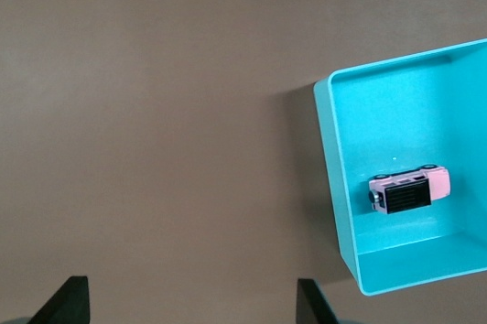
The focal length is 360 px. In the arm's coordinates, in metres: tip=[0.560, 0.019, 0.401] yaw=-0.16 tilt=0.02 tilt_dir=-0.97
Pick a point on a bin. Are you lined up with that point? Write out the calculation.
Bin: at (337, 176)
Spot straight below the gripper: (207, 161)
Gap right in the picture ≈ 0.190 m
Gap up in the picture ≈ -0.016 m
Picture right, in the arm's axes = (cos(yaw), sin(yaw)) = (cos(-0.16), sin(-0.16)) = (0.987, -0.159)
Picture up, in the arm's axes = (-sin(yaw), cos(yaw)) = (0.159, 0.987)
Move = gap right × picture right + gap up × picture up = 0.190 × (0.987, -0.159) + (-0.016) × (0.159, 0.987) = (0.185, -0.046) m
New position = tip + move = (0.560, 0.019) + (0.185, -0.046) = (0.745, -0.027) m
Length of the move = √(0.185² + (-0.046)²) = 0.191 m
Lined up (within 0.02 m)? 0.191 ≥ 0.02, so no
